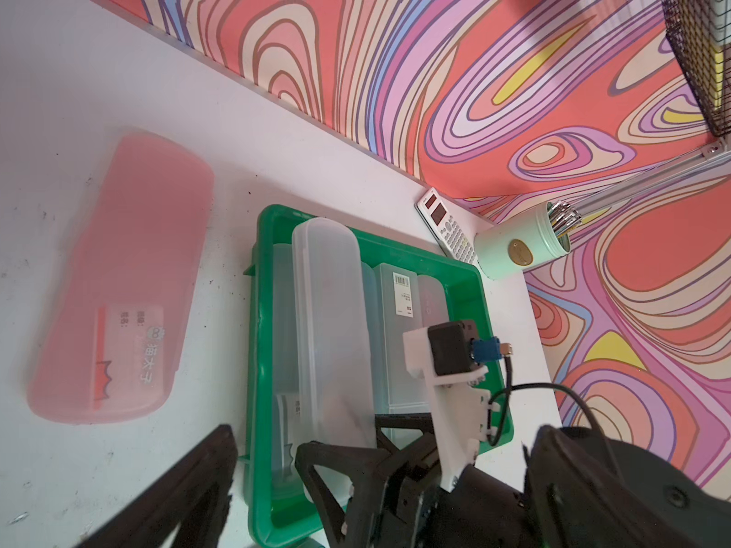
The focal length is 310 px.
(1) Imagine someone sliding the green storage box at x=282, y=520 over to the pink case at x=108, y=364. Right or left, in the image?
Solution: Left.
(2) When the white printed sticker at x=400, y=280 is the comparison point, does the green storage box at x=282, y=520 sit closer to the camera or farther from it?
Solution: Closer.
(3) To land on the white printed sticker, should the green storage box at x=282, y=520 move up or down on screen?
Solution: Up.
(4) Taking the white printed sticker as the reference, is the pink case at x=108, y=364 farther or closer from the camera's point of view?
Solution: Closer.
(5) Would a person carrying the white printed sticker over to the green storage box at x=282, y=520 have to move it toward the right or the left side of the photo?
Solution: Left.
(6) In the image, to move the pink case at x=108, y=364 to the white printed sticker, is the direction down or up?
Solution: Up.
